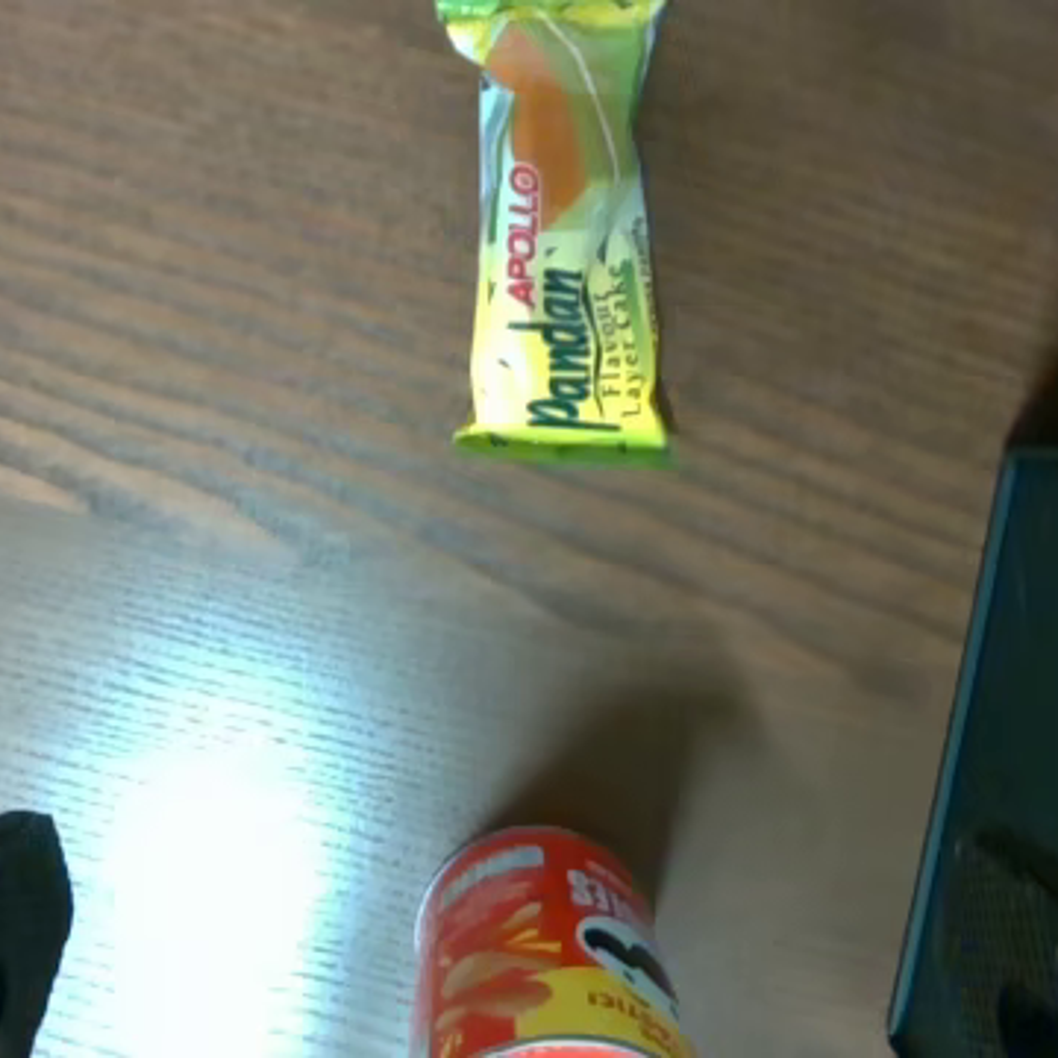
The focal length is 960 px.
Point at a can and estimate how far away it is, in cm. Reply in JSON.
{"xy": [545, 983], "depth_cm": 19.9}
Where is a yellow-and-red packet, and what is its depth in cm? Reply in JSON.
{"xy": [565, 339], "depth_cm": 23.8}
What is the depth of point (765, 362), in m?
0.262
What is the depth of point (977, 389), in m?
0.265
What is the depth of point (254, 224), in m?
0.254
